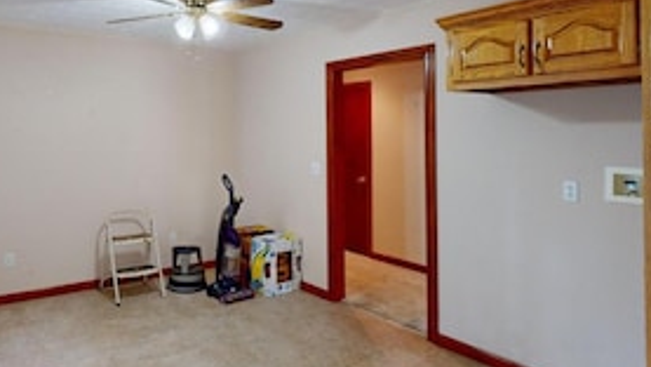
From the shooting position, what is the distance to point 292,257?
497 cm

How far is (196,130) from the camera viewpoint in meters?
5.29

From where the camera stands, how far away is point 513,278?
357 cm

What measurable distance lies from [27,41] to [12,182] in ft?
3.87

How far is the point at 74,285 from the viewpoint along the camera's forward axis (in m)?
4.54

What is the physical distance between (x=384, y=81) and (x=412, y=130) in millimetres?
632

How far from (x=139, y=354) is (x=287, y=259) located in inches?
69.0

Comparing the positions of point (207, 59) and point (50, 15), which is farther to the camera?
point (207, 59)

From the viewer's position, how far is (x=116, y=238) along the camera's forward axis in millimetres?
4710

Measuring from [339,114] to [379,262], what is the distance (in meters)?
2.28

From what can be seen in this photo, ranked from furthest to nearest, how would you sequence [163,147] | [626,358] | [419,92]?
[419,92]
[163,147]
[626,358]

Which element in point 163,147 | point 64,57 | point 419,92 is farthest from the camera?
point 419,92

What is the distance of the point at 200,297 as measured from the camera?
464cm

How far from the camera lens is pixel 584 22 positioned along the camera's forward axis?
2598 mm

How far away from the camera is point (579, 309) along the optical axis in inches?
131

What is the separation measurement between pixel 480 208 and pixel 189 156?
2817mm

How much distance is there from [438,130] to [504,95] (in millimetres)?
521

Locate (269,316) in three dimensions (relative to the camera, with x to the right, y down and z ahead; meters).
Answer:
(-0.49, 1.00, 4.31)

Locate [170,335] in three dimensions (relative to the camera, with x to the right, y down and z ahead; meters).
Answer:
(-1.12, 1.05, 3.80)

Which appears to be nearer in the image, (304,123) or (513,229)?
(513,229)

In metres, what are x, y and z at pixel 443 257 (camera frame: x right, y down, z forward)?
(0.71, 0.46, 3.91)

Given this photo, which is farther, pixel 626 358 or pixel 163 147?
pixel 163 147

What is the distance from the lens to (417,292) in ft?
17.1
